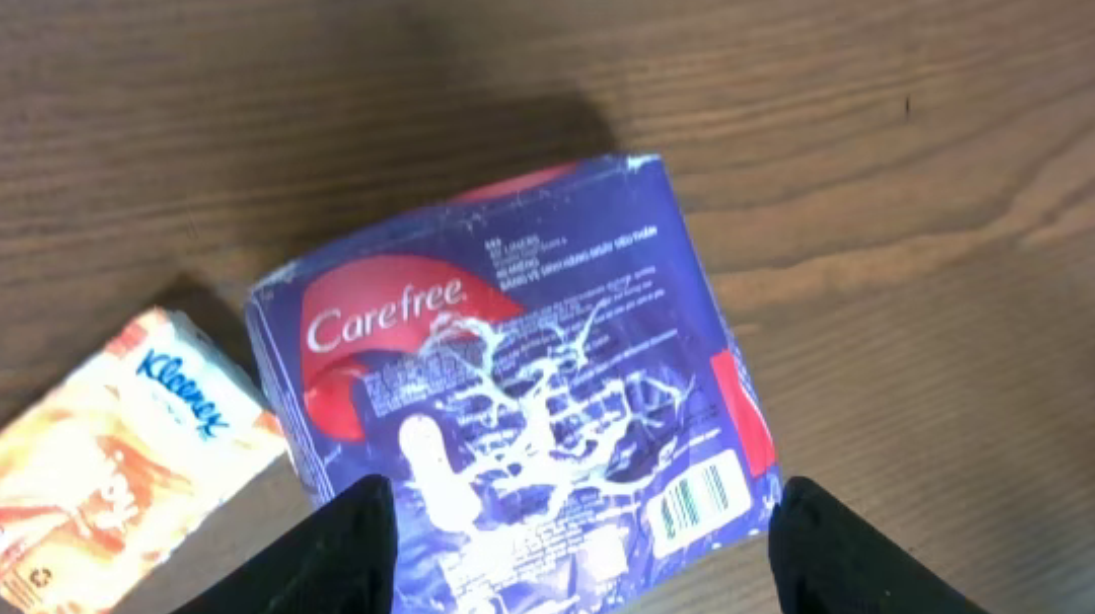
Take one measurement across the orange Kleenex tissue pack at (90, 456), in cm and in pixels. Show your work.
Physical size ≈ 5.1 cm
Endpoints: (40, 402), (175, 548)
Apparent size = √((175 − 40)² + (548 − 402)²) = 199 px
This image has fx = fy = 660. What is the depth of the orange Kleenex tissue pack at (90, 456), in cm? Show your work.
Distance = focal length × physical size ÷ apparent size = 660 × 5.1 ÷ 199 = 16.9 cm
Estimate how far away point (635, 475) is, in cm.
17.6
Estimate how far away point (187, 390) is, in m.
0.175
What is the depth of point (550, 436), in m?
0.170
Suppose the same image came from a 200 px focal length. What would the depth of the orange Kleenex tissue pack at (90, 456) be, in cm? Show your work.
Distance = focal length × physical size ÷ apparent size = 200 × 5.1 ÷ 199 = 5.1 cm
